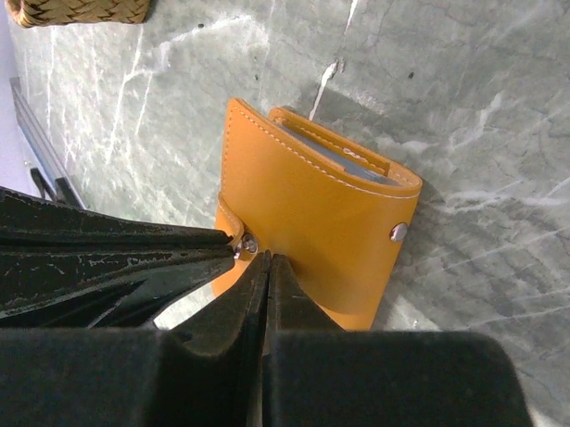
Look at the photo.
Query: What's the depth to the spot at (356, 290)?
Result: 132 mm
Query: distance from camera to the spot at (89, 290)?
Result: 109 mm
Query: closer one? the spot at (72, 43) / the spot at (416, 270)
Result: The spot at (416, 270)
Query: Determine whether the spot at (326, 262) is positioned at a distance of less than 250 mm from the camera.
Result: Yes
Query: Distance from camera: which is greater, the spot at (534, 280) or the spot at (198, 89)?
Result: The spot at (198, 89)
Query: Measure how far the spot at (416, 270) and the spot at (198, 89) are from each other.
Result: 141 mm
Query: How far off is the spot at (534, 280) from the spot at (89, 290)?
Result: 120 mm
